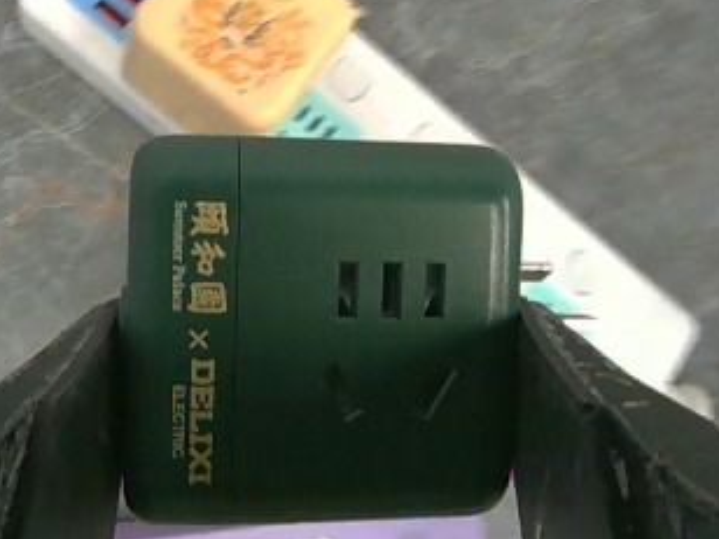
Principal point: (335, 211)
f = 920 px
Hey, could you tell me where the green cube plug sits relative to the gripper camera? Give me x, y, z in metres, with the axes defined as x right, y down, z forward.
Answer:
(-0.002, 0.016, 0.132)
